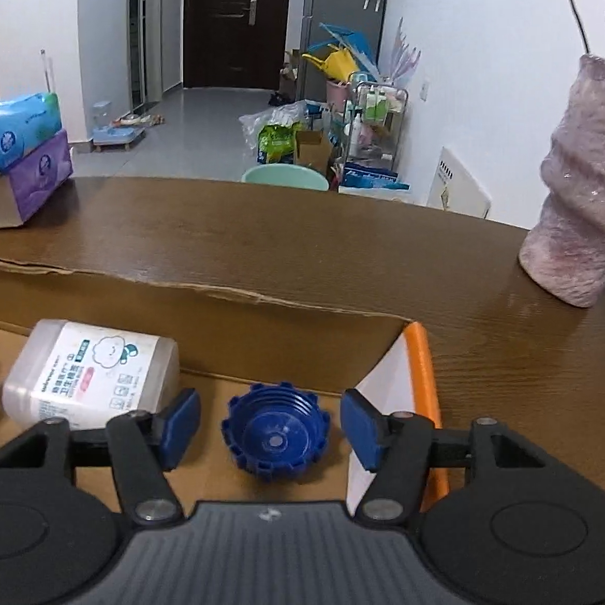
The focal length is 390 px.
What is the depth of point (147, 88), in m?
3.198
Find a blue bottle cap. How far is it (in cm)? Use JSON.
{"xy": [276, 437], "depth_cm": 19.3}
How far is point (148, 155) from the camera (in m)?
2.469
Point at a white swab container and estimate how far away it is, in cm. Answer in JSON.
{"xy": [89, 372], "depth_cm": 16.9}
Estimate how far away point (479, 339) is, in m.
0.267
